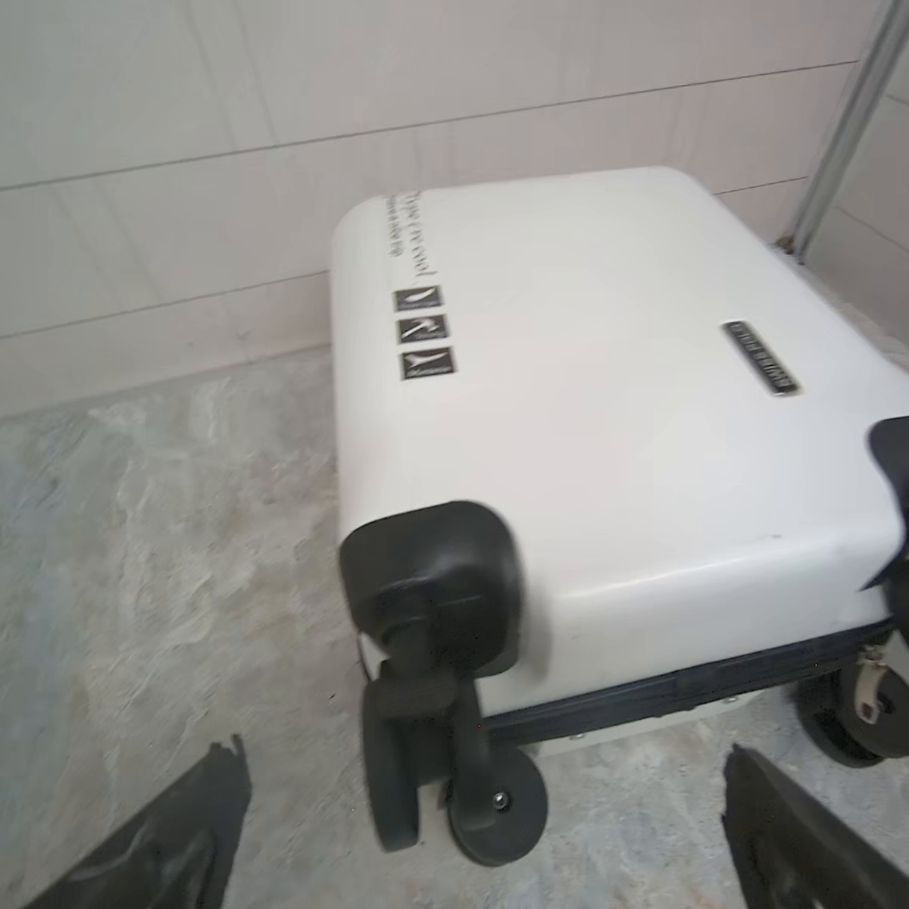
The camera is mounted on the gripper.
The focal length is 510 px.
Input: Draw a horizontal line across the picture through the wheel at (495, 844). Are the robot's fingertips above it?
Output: Yes.
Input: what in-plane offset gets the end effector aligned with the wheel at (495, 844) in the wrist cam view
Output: 0.009 m right and 0.234 m down.
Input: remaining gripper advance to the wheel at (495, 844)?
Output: 0.123 m.
